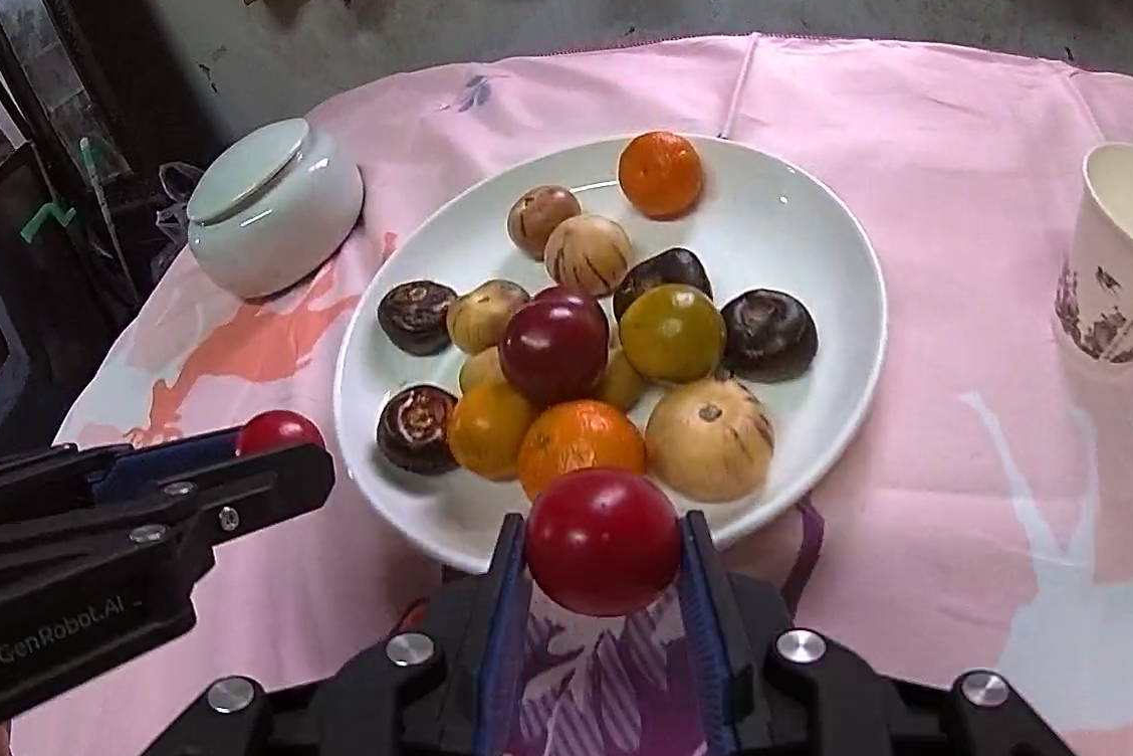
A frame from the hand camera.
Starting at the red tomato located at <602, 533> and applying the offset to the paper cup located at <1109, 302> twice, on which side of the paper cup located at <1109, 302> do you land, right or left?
right
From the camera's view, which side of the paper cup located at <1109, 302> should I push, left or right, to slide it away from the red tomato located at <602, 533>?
left
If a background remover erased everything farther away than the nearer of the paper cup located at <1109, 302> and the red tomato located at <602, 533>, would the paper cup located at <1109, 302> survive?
no
